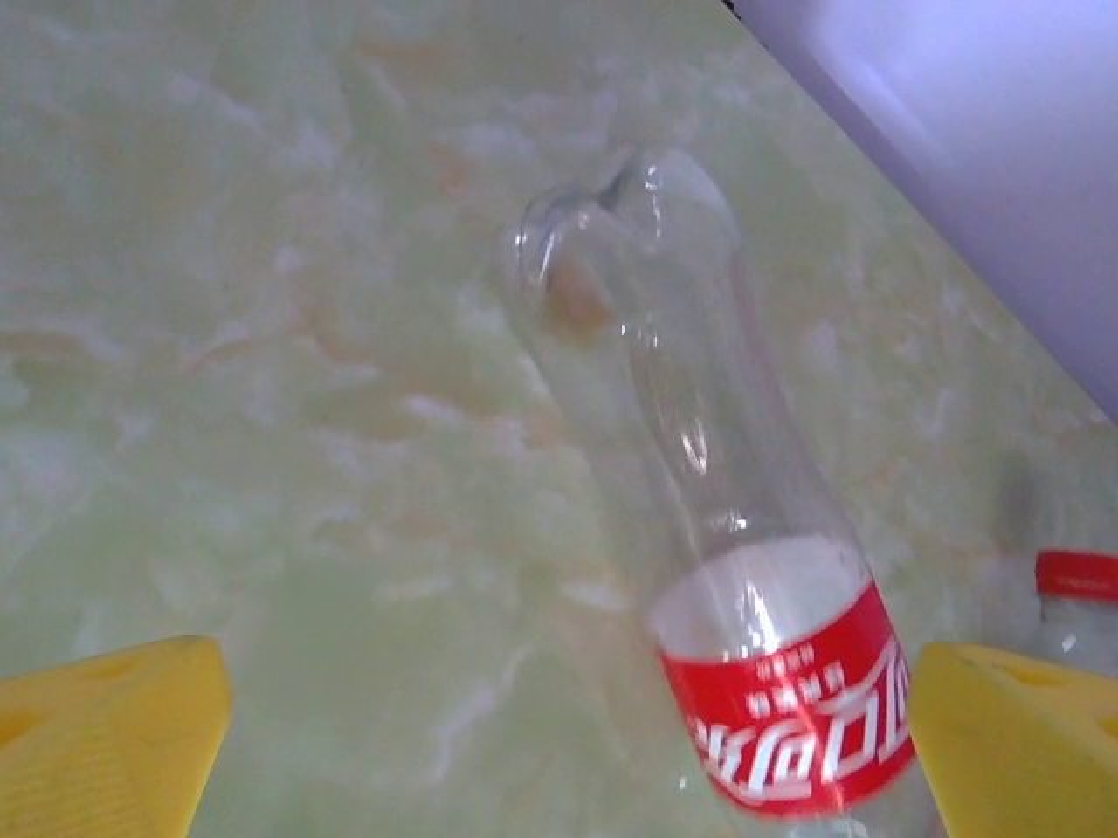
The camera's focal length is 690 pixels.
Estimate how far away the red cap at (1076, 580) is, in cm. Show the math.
True span ≈ 1.8 cm
Edge pixels: (1075, 598), (1080, 551)
Span in pixels = √((1080 - 1075)² + (598 - 551)²) = 47 px
Depth = focal length · true span / span in pixels = 690 · 1.8 / 47 = 26.4 cm
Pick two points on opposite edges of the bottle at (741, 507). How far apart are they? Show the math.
True span ≈ 6.2 cm
Edge pixels: (619, 555), (819, 478)
Span in pixels = √((819 - 619)² + (555 - 478)²) = 214 px
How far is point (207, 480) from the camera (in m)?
0.157
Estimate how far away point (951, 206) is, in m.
0.300
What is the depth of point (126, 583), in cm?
14.8
